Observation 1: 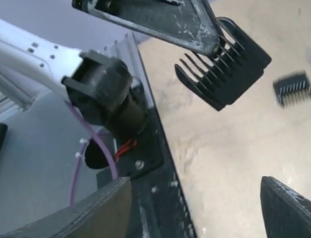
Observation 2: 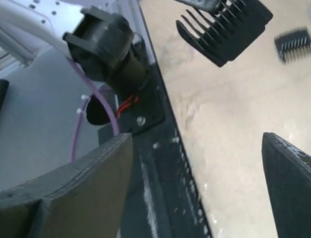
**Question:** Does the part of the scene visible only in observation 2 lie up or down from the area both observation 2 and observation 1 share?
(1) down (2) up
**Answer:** 1

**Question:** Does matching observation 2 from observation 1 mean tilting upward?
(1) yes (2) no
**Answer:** 2

